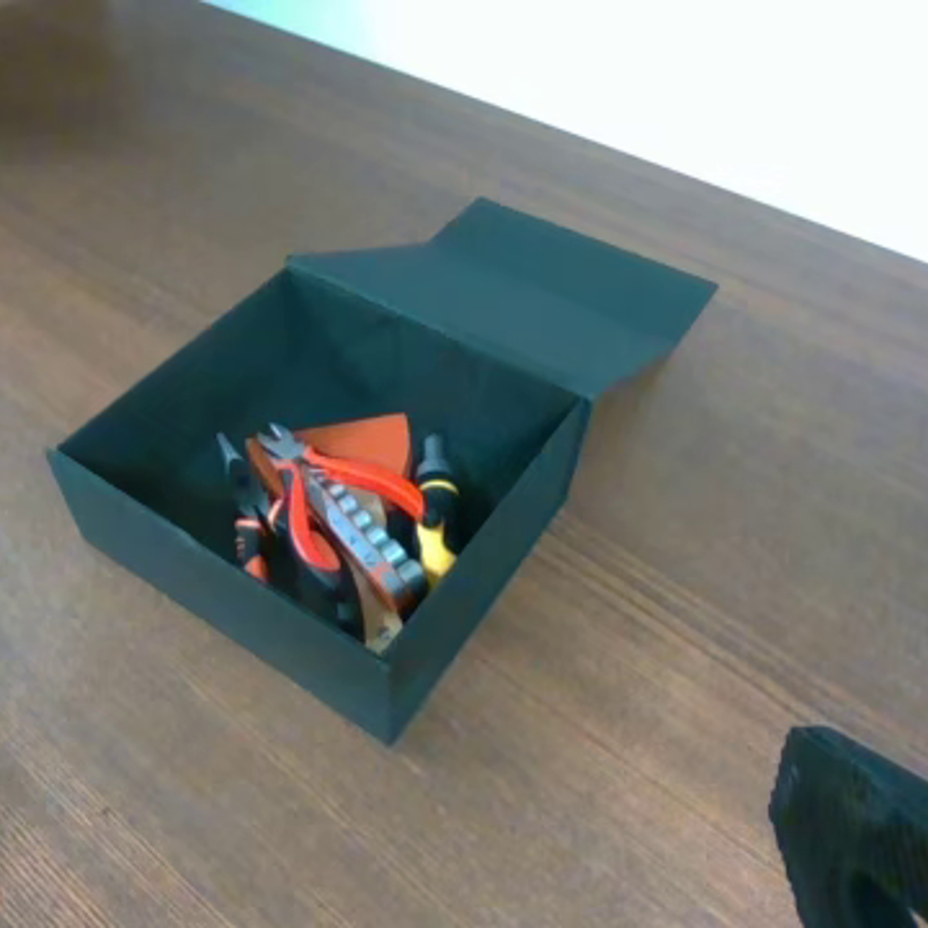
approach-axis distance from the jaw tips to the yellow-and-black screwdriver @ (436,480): 34.5 cm.
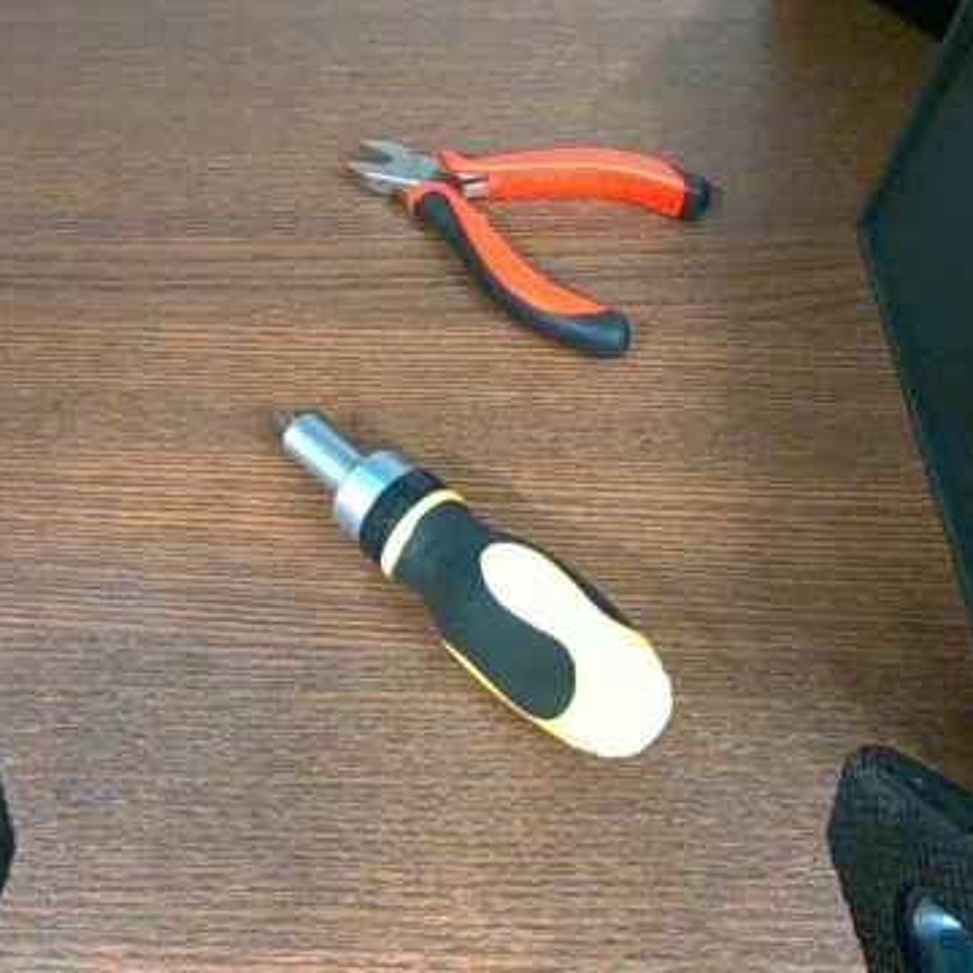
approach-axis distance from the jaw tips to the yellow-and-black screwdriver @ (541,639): 7.1 cm.
